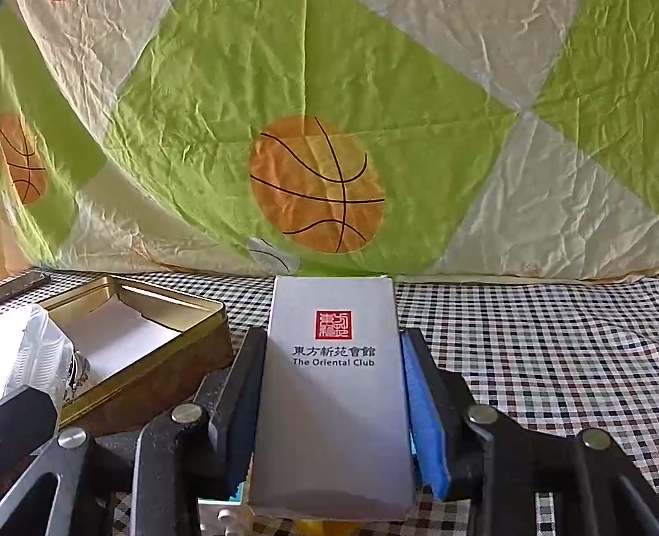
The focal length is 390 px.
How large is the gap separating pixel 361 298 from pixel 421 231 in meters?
0.33

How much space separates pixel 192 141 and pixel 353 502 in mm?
448

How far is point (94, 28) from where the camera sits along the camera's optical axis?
0.40 meters

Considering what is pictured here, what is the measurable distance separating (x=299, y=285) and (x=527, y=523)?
0.10 m

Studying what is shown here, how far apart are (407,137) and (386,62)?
8.6cm

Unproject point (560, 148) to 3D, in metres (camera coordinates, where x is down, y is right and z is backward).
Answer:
(-0.130, 0.262, -0.374)

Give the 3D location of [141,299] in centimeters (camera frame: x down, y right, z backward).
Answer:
(3.7, -20.7, -39.8)

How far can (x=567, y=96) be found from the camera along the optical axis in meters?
0.35

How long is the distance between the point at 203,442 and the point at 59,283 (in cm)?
60.7

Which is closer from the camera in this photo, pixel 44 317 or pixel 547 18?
pixel 44 317

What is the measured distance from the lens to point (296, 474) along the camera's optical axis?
9.0 cm

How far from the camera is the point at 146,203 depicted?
0.50 m

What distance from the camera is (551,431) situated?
0.725 ft

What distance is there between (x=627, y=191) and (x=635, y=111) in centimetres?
9.9

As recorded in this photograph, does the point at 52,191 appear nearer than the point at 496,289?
No

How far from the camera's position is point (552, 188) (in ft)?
1.28

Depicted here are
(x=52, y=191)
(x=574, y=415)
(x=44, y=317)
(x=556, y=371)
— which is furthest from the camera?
(x=52, y=191)

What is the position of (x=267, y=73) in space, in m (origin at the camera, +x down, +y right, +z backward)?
(-0.216, -0.070, -0.400)

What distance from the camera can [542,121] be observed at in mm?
369

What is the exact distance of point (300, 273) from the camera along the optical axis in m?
0.50

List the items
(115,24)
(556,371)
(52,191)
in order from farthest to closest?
(52,191) → (115,24) → (556,371)

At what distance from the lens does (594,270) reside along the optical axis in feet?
1.34

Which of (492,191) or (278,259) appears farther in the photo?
(278,259)
